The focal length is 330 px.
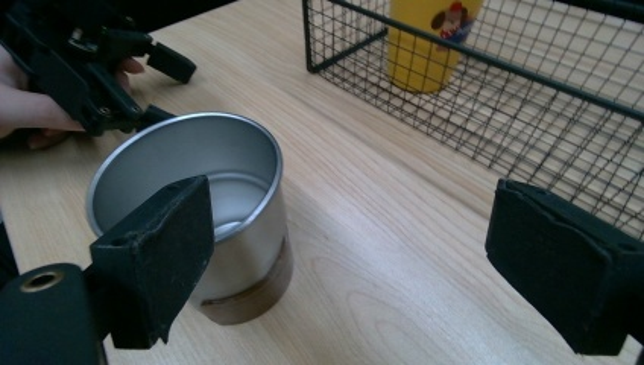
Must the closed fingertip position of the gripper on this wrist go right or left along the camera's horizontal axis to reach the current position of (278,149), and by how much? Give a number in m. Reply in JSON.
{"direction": "left", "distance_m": 0.027}

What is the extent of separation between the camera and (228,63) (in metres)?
0.353

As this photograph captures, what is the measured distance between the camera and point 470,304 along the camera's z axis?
17.7cm

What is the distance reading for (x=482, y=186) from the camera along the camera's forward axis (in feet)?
0.751

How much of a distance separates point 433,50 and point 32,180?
0.330 meters

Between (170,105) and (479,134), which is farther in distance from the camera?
(170,105)

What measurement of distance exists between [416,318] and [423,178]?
10.0cm

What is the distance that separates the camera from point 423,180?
0.770 feet

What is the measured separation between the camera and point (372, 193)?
0.229 metres

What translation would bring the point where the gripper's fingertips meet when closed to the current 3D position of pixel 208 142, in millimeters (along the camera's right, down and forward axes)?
(-66, -27, 54)

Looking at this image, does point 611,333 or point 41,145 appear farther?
point 41,145

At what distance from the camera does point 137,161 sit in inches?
5.97

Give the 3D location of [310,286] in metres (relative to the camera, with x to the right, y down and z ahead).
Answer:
(-0.006, 0.059, 0.187)

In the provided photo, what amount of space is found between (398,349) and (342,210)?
0.089 meters

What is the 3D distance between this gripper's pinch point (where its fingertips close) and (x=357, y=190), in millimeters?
120

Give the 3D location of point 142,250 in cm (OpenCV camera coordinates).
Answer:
(-3.2, 1.2, 5.9)

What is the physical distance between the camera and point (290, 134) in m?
0.273

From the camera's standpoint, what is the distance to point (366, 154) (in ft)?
0.835

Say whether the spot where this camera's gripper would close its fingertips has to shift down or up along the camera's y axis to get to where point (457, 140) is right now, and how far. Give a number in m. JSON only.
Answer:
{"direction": "up", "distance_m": 0.039}

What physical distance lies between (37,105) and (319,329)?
237 millimetres

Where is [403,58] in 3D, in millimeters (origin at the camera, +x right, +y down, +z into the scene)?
(70, -106, 282)

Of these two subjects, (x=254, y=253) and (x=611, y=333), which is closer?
(x=611, y=333)

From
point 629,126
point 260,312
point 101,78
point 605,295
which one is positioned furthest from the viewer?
point 629,126

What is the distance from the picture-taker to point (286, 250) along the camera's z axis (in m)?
0.170

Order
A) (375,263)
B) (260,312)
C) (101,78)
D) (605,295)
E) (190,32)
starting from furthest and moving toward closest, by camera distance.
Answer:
(190,32), (101,78), (375,263), (260,312), (605,295)

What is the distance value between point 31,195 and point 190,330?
0.176 metres

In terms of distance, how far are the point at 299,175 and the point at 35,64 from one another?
18.6 cm
